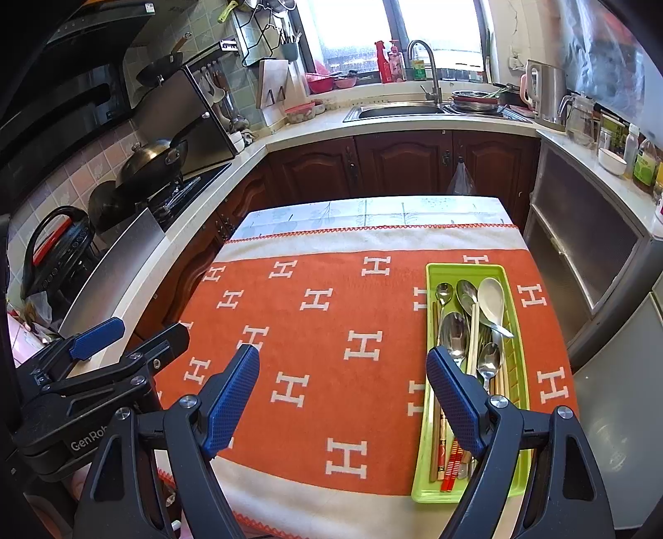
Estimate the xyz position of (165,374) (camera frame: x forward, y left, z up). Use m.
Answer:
(0.355, 0.316, -0.159)

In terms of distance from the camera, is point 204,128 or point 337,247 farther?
point 204,128

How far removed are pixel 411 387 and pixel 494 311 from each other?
0.501 feet

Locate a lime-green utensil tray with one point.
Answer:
[433,414]

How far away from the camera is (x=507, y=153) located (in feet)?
2.422

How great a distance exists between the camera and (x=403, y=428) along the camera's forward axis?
0.823ft

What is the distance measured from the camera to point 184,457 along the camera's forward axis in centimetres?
5.0

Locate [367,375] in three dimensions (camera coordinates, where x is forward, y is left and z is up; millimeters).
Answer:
(306, -32, -112)

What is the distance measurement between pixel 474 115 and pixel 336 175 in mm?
634

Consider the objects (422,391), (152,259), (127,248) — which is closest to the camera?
(422,391)

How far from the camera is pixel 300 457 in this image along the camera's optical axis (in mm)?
246

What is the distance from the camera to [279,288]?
0.439m

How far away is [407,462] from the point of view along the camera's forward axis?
0.729 ft

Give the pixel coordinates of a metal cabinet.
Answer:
(588,249)

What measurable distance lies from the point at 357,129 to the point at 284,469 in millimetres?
962

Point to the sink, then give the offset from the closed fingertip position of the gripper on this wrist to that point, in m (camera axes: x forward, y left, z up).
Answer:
(398, 110), offset (0.801, -0.251, 0.825)

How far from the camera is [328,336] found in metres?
0.356

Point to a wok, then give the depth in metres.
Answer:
[151, 159], 0.512 metres

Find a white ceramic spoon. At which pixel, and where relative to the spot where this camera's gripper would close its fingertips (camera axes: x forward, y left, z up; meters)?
(491,300), offset (0.182, -0.206, 0.016)

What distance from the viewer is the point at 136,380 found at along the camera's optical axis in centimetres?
7.4

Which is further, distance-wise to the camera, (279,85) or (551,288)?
(279,85)

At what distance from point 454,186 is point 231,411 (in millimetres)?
1023
